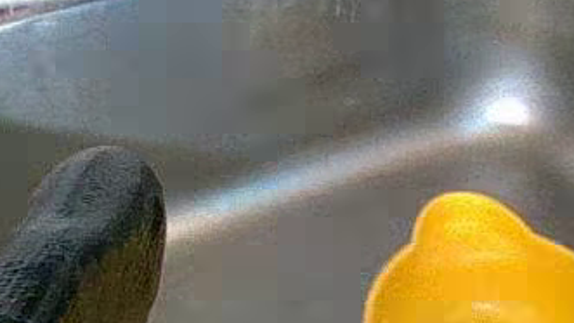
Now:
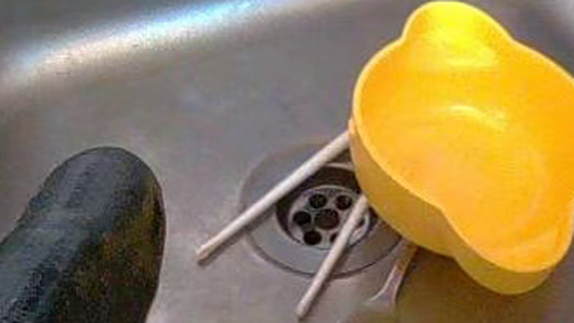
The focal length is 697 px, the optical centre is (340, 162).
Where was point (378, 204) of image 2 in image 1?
out of view
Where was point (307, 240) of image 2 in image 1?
out of view
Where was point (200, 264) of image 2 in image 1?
out of view
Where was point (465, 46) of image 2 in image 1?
[482, 238]
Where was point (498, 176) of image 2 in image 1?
out of view
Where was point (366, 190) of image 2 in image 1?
out of view
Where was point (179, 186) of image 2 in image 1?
out of view
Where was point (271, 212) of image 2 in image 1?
out of view
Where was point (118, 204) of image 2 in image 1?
on the gripper
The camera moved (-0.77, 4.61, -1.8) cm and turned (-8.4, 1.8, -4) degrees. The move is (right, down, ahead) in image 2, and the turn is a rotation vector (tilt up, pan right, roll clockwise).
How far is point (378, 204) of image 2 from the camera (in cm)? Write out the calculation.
In image 1: out of view, so can't triangulate
Depth ≈ 27.9 cm
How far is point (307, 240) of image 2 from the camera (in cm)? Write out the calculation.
In image 1: out of view, so can't triangulate
Depth ≈ 32.1 cm
